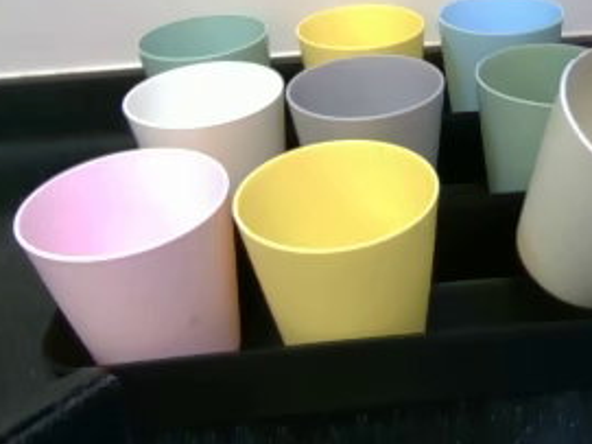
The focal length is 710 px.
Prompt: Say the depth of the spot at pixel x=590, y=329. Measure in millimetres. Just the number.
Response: 250

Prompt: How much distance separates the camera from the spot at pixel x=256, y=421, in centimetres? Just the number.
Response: 29.0

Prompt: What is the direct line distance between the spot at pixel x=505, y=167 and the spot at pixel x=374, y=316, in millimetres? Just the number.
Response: 128

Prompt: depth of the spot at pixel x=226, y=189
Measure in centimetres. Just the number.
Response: 27.3

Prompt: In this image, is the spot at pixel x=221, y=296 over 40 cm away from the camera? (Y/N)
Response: N.

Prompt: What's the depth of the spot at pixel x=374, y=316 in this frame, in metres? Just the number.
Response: 0.252

